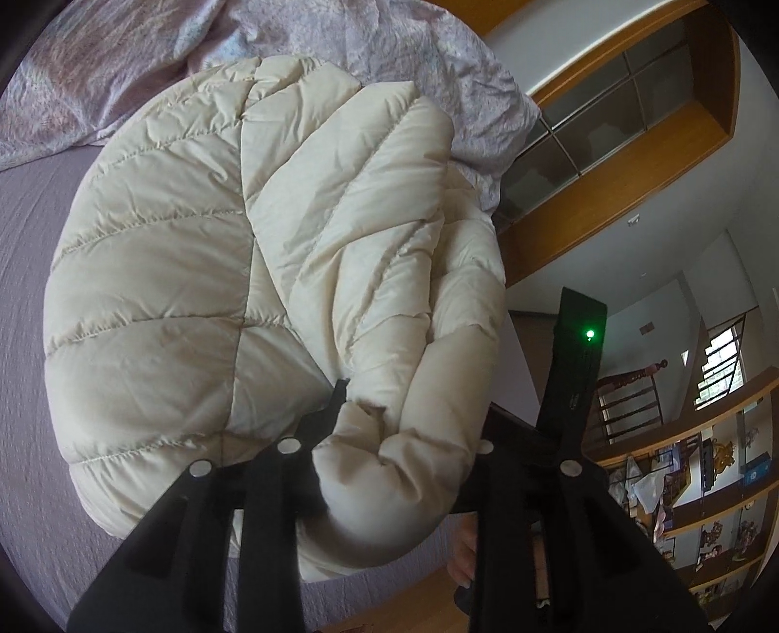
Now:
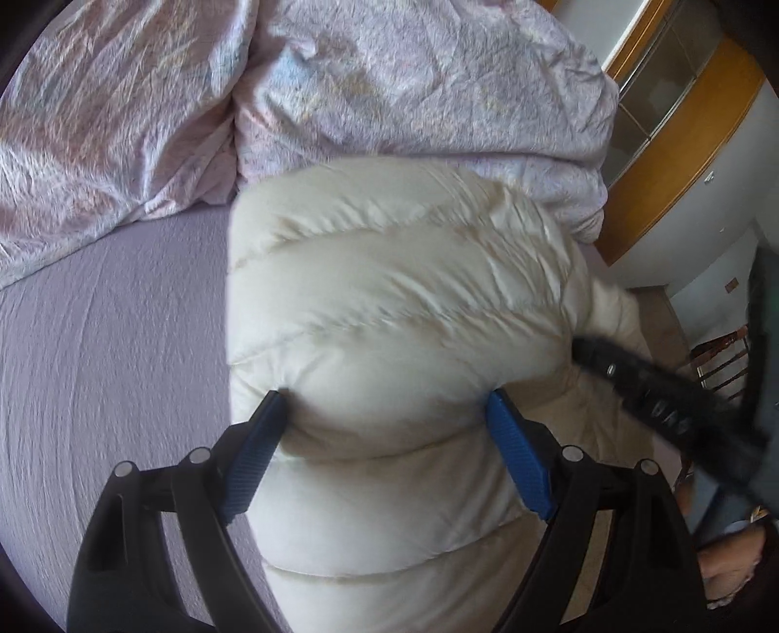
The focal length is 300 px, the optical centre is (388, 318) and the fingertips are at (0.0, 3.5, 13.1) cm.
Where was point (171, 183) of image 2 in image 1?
[122, 119]
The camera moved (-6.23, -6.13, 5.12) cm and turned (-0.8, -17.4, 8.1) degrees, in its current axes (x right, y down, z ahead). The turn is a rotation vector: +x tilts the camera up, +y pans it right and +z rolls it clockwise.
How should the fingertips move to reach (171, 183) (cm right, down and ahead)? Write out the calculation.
Same point in image 1: (122, 119)
Lens distortion: too large to triangulate
Estimated depth ≈ 19.9 cm
Right of the camera ≈ -19.7 cm
Down from the camera ≈ -12.2 cm
From the fingertips = (right, down, depth) - fingertips = (-19.7, -12.2, 19.9) - (0.0, 3.5, 13.1) = (-19.7, -15.7, 6.8) cm
Between the fingers? no
